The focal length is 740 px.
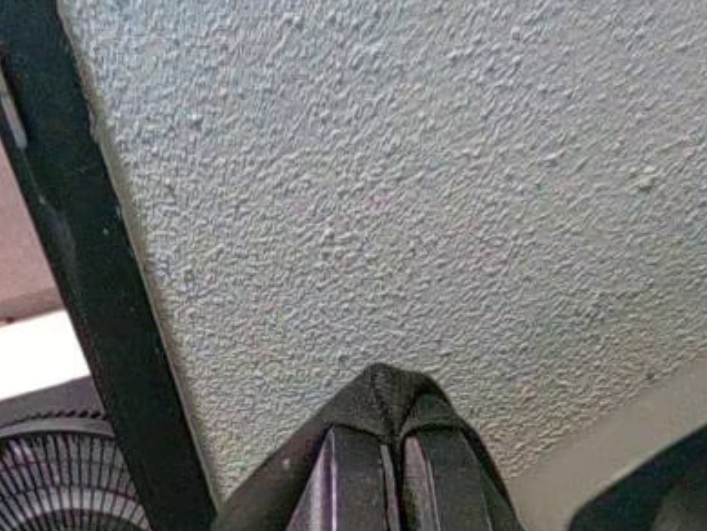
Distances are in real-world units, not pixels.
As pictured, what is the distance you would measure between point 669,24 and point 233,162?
6.79 inches

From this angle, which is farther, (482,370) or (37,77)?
(482,370)

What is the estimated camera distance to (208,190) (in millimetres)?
248

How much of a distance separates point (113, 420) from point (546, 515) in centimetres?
19.3

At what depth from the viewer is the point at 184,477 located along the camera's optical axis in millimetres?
286

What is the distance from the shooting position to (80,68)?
22.0 cm

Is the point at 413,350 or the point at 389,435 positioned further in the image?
the point at 413,350

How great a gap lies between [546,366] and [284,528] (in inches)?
9.82

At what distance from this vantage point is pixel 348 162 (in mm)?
262

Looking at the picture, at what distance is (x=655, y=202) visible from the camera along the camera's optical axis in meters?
0.31

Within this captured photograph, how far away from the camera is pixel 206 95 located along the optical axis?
9.29 inches

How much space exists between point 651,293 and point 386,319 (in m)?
0.12

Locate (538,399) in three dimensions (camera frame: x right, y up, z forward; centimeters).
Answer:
(8.2, -6.0, 32.8)

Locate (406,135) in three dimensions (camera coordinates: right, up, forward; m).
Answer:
(0.019, 0.046, 0.266)

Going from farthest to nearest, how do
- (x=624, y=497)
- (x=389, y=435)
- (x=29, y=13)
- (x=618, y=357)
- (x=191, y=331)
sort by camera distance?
1. (x=618, y=357)
2. (x=191, y=331)
3. (x=29, y=13)
4. (x=624, y=497)
5. (x=389, y=435)

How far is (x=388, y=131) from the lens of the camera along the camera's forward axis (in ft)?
0.86

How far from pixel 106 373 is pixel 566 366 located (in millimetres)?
195

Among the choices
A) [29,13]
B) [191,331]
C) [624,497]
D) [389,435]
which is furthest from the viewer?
[191,331]

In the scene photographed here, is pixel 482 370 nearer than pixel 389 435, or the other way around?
pixel 389 435

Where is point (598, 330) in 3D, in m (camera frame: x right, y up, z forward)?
(0.107, -0.029, 0.326)

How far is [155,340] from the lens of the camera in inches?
10.25

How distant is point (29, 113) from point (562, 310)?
219mm

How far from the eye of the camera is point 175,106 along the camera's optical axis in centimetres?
23.4
